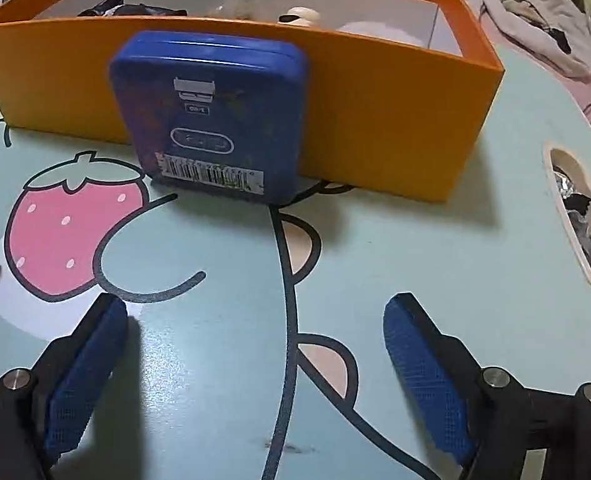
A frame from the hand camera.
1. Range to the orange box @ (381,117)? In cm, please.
13.1 cm
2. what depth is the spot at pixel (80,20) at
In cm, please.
11.1 cm
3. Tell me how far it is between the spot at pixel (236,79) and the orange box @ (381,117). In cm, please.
5.5 cm
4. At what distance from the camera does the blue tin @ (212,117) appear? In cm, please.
11.6 cm
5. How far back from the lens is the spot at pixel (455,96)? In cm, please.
11.6 cm
